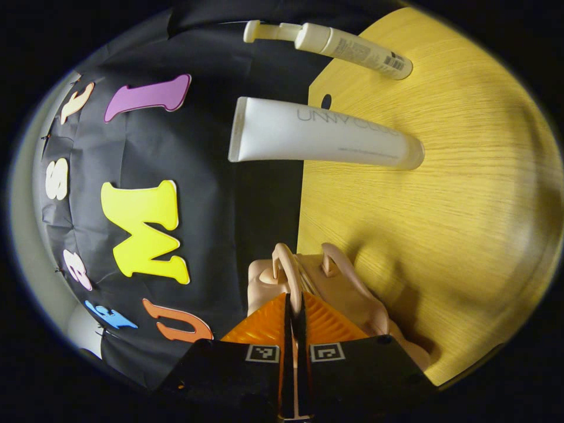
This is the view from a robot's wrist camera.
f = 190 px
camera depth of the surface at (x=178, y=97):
38.3 cm.
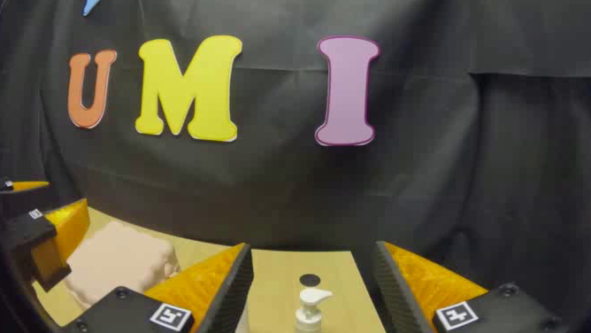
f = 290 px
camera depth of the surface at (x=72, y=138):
80.8 cm.
